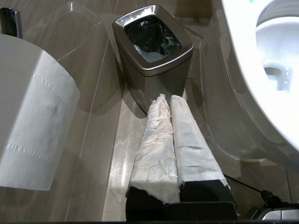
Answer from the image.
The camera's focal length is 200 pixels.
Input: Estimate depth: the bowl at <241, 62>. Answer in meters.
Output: 0.372 m
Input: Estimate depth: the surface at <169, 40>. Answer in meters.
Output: 0.614 m
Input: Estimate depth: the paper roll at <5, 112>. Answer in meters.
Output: 0.125 m
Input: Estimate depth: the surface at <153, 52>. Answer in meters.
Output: 0.647 m
